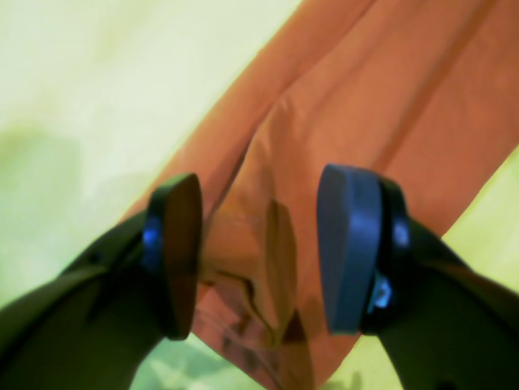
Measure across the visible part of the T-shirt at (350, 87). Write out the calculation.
True span ≈ 13.1 cm
Endpoints: (281, 30), (478, 191)
Apparent span = √((478 − 281)² + (191 − 30)²) = 254 px
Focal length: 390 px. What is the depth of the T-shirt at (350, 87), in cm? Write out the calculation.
Depth = focal length × true span / apparent span = 390 × 13.1 / 254 = 20.1 cm
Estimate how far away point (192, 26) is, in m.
0.169
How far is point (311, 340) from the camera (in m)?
0.184
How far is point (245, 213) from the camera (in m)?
0.171
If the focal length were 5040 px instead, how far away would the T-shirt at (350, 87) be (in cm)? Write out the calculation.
Depth = focal length × true span / apparent span = 5040 × 13.1 / 254 = 259.9 cm
